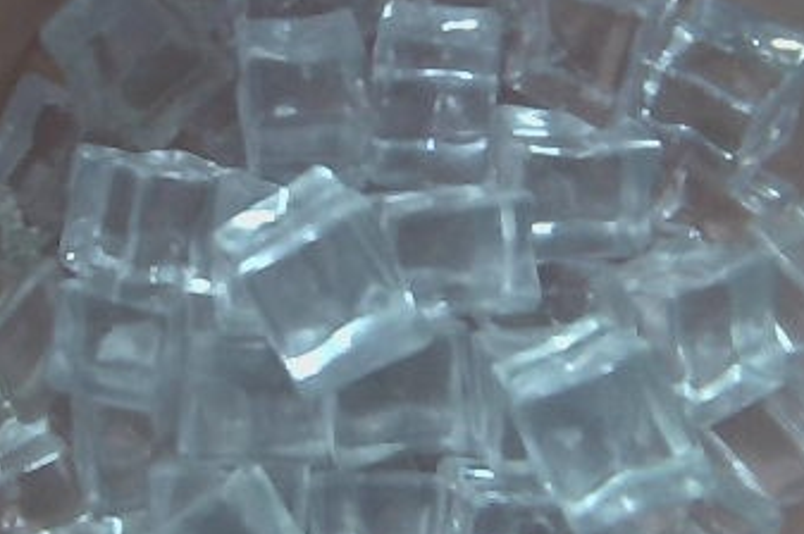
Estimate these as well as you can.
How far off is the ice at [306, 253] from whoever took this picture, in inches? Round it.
6 in, roughly.
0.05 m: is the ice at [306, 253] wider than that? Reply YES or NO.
NO
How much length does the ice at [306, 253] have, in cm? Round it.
It measures roughly 3 cm.
